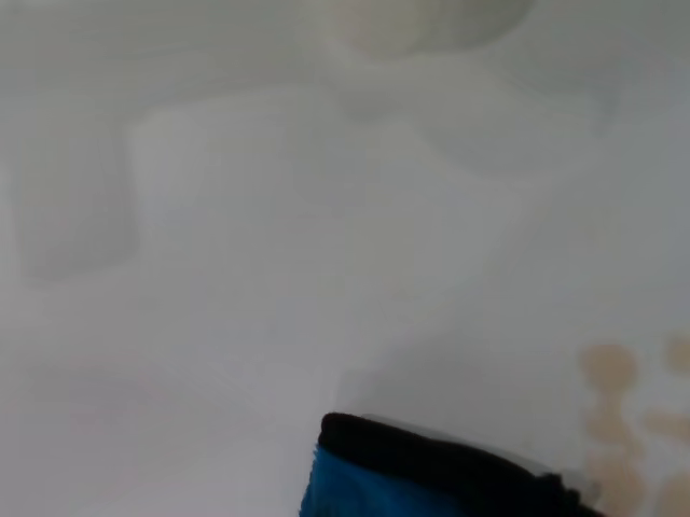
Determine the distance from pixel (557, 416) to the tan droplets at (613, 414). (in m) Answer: 0.016
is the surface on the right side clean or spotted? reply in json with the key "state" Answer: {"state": "spotted"}
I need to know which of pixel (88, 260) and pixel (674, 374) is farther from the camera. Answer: pixel (88, 260)
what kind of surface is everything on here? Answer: a smooth, shiny white surface
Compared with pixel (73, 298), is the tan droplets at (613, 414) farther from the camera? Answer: No
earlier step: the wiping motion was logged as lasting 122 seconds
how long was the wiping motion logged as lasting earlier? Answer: it was logged as lasting 122 seconds.
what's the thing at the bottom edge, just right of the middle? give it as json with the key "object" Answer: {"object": "blue cloth with black trim"}
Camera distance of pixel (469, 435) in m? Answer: 0.198
